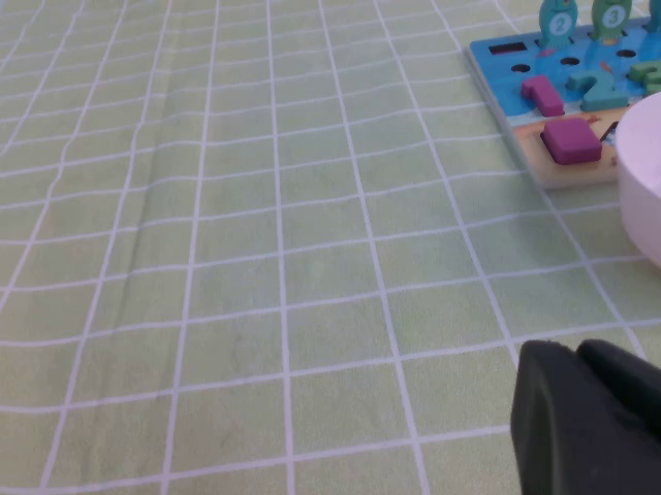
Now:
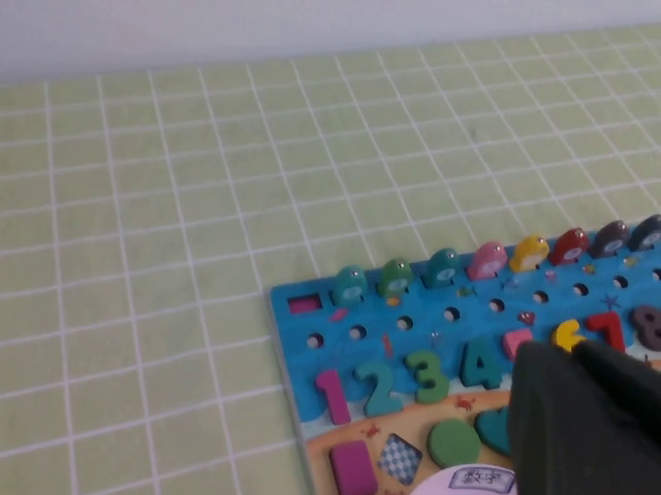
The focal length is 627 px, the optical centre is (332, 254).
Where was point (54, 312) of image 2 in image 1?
[265, 71]
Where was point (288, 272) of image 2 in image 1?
[489, 38]
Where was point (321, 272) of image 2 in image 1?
[524, 32]
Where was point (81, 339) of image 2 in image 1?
[287, 83]
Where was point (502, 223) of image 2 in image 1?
out of view
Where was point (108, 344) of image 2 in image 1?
[312, 85]
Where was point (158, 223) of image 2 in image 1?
[360, 21]
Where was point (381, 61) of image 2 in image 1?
out of view
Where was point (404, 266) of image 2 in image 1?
out of view
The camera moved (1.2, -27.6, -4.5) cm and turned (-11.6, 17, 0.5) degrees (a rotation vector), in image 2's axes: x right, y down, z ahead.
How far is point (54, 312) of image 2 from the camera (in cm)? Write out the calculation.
Same point in image 1: (265, 71)
Lens distortion: small
Without the rotation = (265, 71) rotated by (11.6, -17, -0.5) degrees = (45, -100)
Parallax in y = -100 − 312 = -412 px
Pixels from centre = -100 − 254 = -354 px
Depth = (focal length × move down − pixels from centre × move ahead) ÷ parallax = (627 × (-27.6) − (-354) × (-4.5)) ÷ (-412) = (-17305.2 − 1593) ÷ (-412) = -18898.2 ÷ (-412) = 45.9 cm
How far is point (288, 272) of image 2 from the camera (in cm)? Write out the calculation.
Same point in image 1: (489, 38)
Lens distortion: small
Without the rotation = (489, 38) rotated by (11.6, -17, -0.5) degrees = (302, -109)
Parallax in y = -109 − 272 = -381 px
Pixels from centre = -109 − 254 = -363 px
Depth = (focal length × move down − pixels from centre × move ahead) ÷ parallax = (627 × (-27.6) − (-363) × (-4.5)) ÷ (-381) = (-17305.2 − 1633.5) ÷ (-381) = -18938.7 ÷ (-381) = 49.7 cm
